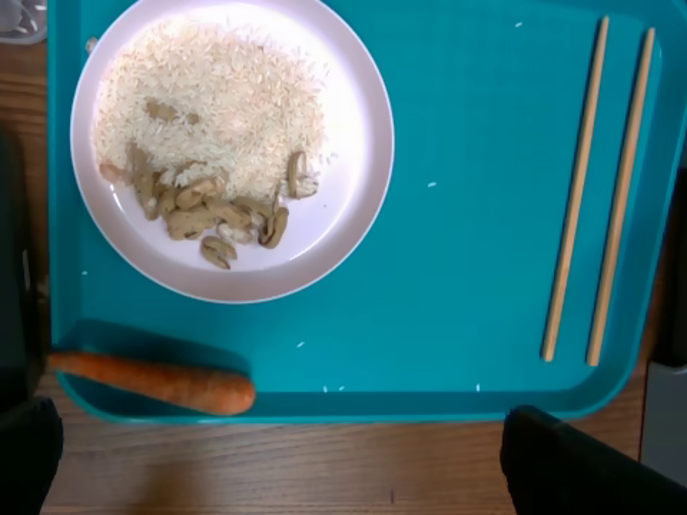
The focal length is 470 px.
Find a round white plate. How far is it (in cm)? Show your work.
Pixel: (331, 219)
Edges: (72, 151), (392, 151)
Apparent span = 392 - 72 = 320 px
Real span ≈ 18.5 cm
Distance from the camera = focal length × real span / apparent span = 470 × 18.5 / 320 = 27.2 cm
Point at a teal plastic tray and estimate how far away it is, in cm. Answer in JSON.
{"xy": [404, 342], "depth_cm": 32.8}
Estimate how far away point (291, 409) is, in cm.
31.5
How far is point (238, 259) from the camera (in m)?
0.29
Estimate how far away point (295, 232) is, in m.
0.30
